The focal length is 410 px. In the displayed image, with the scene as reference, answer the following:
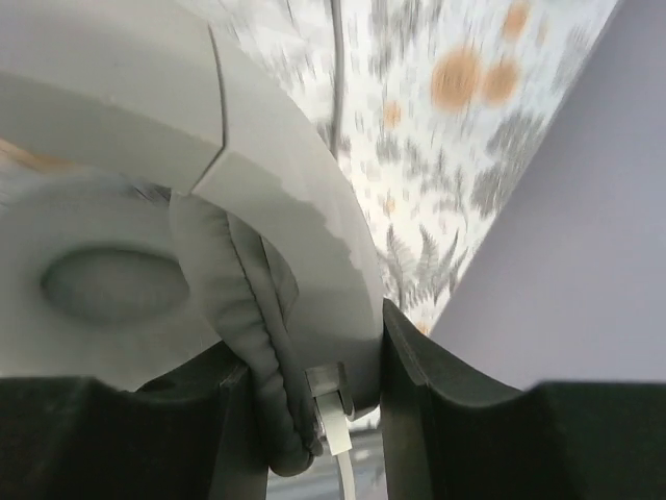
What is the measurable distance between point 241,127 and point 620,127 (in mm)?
371

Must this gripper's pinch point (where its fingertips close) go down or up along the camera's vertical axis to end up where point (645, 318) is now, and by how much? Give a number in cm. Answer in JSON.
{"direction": "down", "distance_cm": 2.9}

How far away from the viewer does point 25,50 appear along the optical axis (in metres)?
0.05

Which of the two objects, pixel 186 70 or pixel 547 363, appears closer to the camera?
pixel 186 70

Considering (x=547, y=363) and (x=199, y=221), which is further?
(x=547, y=363)

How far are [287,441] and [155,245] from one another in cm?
16.2

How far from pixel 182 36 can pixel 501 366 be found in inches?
15.84

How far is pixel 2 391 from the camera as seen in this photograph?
0.03m

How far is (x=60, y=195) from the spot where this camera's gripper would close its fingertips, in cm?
15.4

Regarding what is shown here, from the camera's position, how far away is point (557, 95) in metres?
0.32

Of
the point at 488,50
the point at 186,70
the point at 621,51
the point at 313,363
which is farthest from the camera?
the point at 621,51

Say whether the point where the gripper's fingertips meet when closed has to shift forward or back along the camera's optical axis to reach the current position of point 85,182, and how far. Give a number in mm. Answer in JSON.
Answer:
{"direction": "forward", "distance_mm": 57}

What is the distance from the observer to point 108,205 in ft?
0.70

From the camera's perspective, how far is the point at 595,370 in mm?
327

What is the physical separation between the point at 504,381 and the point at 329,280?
357 millimetres

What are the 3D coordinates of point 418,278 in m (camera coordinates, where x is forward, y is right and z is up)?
(0.363, 0.076, -0.021)

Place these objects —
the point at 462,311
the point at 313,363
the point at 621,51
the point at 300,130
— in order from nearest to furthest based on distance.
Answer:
the point at 300,130, the point at 313,363, the point at 621,51, the point at 462,311

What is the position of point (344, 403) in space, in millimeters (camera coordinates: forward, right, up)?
(119, 3, -43)

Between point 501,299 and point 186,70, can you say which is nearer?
point 186,70

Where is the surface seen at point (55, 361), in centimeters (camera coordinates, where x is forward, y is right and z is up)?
(22.2, -15.2, -5.9)

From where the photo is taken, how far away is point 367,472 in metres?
0.51

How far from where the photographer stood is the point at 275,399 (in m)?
0.10

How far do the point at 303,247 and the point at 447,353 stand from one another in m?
0.04

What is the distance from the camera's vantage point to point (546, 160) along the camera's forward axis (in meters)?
0.37

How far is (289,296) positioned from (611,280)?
0.33m

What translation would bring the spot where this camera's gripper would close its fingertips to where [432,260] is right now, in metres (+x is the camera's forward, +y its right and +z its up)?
(0.210, 0.088, 0.014)

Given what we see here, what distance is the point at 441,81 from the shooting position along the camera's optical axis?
0.883 ft
